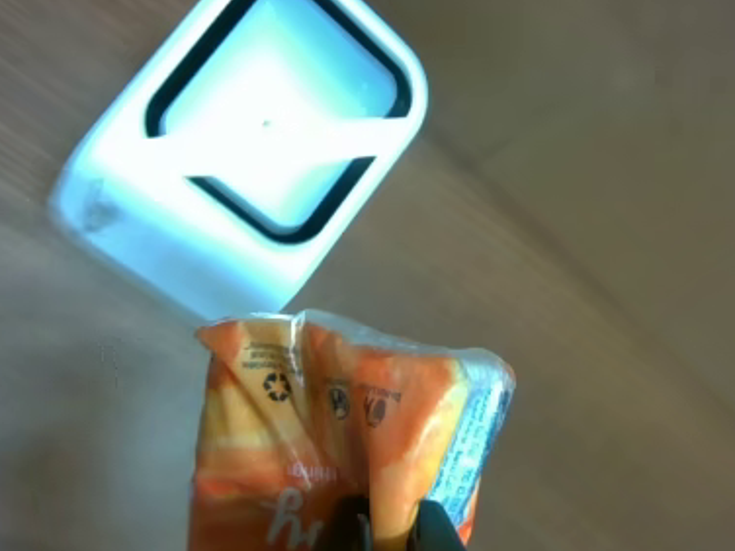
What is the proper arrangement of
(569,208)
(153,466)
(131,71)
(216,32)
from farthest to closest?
(569,208) > (131,71) > (153,466) > (216,32)

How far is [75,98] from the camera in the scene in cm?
27.1

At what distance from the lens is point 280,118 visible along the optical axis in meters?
0.230

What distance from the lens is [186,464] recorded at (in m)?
0.262

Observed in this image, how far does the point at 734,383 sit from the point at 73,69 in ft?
1.387

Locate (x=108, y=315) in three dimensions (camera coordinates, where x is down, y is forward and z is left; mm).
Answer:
(16, 259, 104)

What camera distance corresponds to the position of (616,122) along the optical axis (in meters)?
0.296

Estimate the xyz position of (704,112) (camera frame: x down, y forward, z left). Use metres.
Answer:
(-0.071, 0.269, -0.146)

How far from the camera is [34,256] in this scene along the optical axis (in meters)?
0.251

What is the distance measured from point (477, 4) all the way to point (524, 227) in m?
0.140

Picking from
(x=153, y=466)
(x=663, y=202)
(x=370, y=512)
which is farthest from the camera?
(x=663, y=202)

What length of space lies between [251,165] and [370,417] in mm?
151

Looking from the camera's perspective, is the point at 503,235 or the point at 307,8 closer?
the point at 307,8

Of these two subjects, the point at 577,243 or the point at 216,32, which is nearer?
the point at 216,32

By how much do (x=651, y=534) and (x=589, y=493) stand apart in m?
0.061

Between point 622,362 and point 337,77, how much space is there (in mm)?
273

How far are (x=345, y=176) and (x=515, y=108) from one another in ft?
0.414

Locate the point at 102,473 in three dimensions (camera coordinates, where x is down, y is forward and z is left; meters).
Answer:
(0.077, 0.246, 0.102)

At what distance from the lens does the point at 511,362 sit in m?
0.355

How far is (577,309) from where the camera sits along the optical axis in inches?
15.30

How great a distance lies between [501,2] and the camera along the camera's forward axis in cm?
27.8

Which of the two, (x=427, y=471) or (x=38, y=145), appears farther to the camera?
(x=38, y=145)

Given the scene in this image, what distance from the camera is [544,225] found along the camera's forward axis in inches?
14.96
